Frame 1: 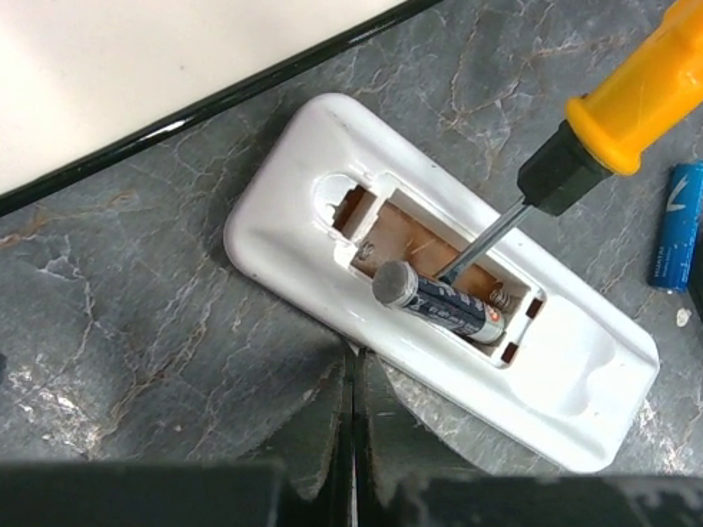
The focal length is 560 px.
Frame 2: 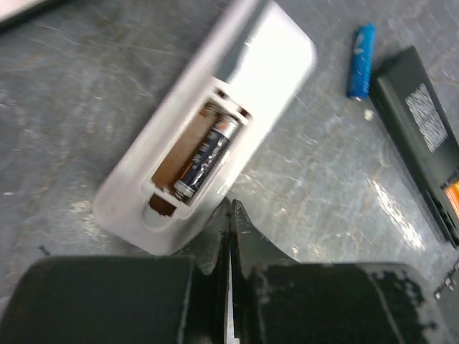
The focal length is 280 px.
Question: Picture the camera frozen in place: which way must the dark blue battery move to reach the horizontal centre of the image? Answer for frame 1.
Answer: left

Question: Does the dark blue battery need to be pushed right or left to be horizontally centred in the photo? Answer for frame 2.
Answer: left

